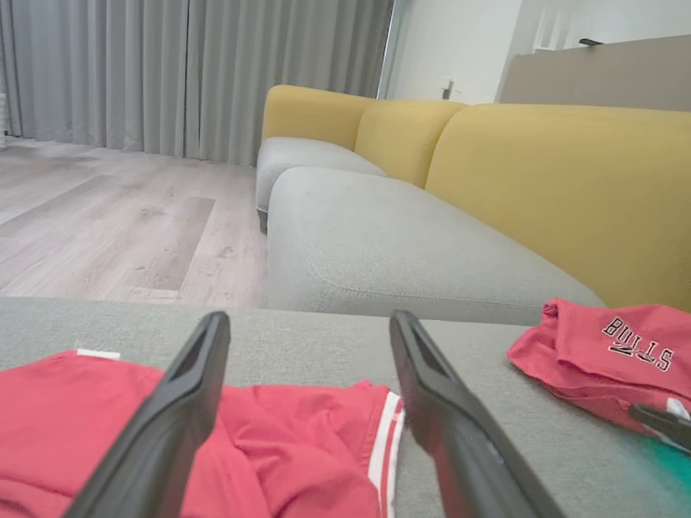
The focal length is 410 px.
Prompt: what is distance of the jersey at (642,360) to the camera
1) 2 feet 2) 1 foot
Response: 2) 1 foot

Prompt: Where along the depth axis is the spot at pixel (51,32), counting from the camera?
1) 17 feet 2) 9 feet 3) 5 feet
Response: 2) 9 feet

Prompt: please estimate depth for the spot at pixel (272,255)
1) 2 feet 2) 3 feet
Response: 2) 3 feet

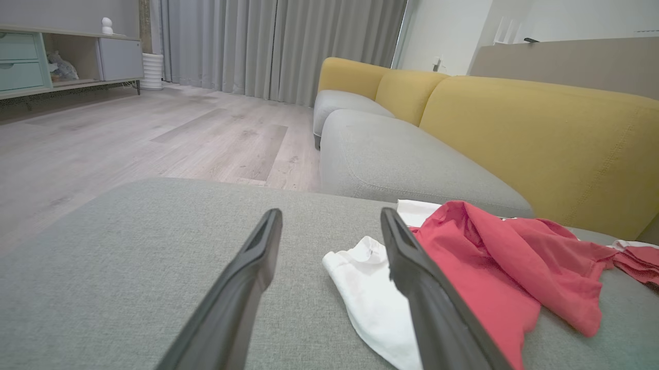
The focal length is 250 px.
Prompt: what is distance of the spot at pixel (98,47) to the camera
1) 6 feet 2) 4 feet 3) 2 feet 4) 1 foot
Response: 1) 6 feet

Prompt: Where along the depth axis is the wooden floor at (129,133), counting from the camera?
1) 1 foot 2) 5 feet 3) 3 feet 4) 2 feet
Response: 2) 5 feet

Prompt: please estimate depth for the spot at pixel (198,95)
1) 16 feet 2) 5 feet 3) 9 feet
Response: 3) 9 feet

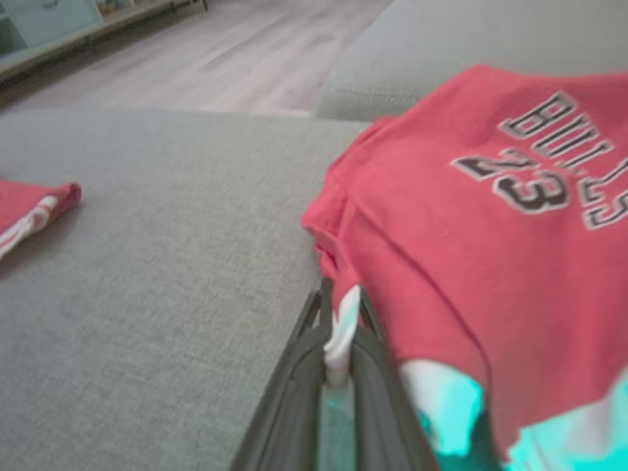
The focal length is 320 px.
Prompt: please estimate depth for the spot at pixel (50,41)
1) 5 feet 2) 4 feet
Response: 1) 5 feet

